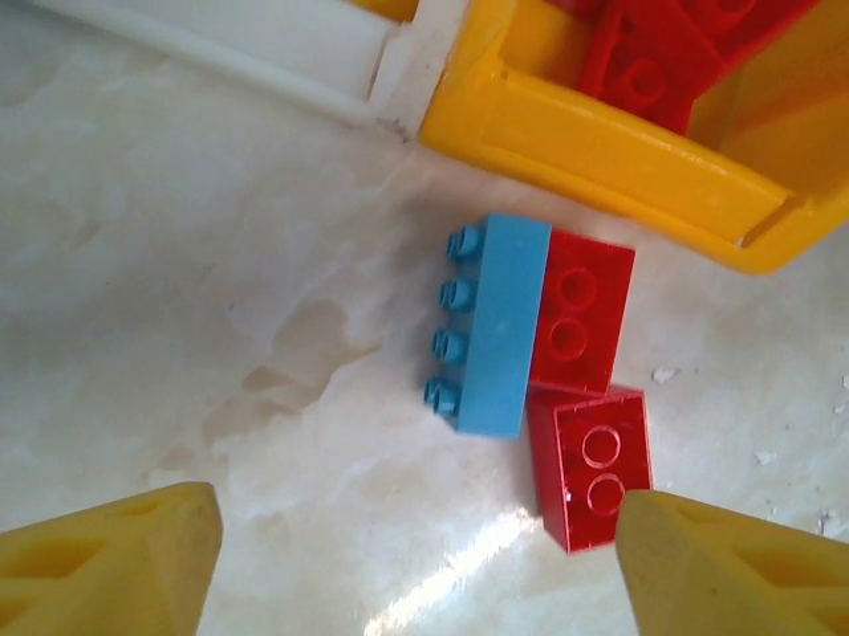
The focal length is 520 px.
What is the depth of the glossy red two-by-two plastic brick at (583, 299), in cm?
16.3
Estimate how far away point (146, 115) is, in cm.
16.2
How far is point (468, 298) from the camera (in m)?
0.151
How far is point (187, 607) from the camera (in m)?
0.083
